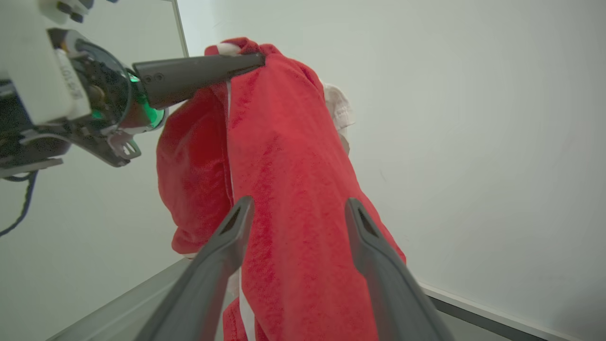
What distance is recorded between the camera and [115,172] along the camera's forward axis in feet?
2.018

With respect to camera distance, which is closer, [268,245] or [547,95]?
[268,245]

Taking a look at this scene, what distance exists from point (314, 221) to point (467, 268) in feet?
1.971

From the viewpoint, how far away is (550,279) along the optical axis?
44.4cm

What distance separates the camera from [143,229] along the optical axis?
0.700 m

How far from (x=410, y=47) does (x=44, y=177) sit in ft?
2.739

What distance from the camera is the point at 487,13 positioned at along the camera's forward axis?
366mm

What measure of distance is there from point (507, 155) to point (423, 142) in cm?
15.0

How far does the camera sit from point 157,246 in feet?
2.428

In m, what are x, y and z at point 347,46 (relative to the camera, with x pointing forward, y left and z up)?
(0.537, -0.106, 0.335)

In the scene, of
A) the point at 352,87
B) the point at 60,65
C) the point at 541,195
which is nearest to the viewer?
the point at 60,65

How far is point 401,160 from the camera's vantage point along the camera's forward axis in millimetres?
557

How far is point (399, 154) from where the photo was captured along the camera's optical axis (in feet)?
1.819

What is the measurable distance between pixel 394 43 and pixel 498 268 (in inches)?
21.35

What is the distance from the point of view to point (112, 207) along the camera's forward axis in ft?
2.067

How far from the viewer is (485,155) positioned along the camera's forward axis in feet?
1.458

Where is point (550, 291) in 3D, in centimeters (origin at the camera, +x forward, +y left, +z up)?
(45.1, -51.7, -21.3)

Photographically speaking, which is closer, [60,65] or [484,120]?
[60,65]

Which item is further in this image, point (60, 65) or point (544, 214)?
point (544, 214)

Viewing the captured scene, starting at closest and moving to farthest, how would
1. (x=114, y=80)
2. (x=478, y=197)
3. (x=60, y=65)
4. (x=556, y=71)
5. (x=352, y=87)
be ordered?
1. (x=60, y=65)
2. (x=114, y=80)
3. (x=556, y=71)
4. (x=478, y=197)
5. (x=352, y=87)

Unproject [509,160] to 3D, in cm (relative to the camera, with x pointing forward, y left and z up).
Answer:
(42.2, -39.0, 5.5)

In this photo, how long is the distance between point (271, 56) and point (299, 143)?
0.226 feet

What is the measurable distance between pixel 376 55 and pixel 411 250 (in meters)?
0.499
